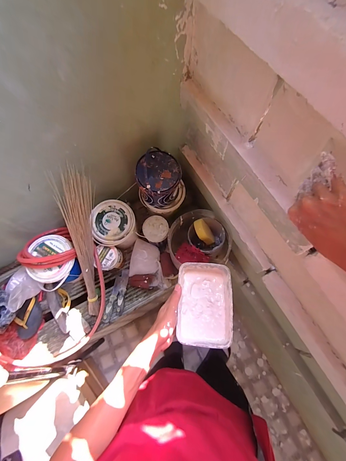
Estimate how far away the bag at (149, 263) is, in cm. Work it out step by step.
Opposite edges: (139, 238), (139, 287)
True size: about 21.9 cm
Size in pixels = 287 - 238 = 49 px
Focal length: about 210 px
Distance = focal length * true size / size in pixels = 210 * 21.9 / 49 = 93.9 cm
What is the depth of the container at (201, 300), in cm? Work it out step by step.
Opposite edges: (205, 263), (206, 348)
True size: about 19.1 cm
Size in pixels = sqrt((206 - 205)^2 + (348 - 263)^2) = 85 px
Distance = focal length * true size / size in pixels = 210 * 19.1 / 85 = 47.2 cm
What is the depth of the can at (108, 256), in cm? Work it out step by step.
Opposite edges: (98, 257), (123, 257)
True size: about 10.6 cm
Size in pixels = 123 - 98 = 25 px
Distance = focal length * true size / size in pixels = 210 * 10.6 / 25 = 89.0 cm
